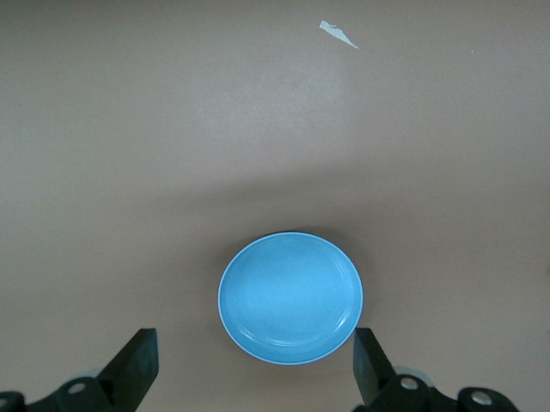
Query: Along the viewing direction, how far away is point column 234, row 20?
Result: 16.1 in
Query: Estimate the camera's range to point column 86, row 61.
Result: 16.5 in
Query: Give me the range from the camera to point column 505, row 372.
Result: 20.0 in
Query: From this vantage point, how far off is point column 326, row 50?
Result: 16.5 in
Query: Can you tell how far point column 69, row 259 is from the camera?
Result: 18.5 in
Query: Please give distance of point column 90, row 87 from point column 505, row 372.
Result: 28.5 in
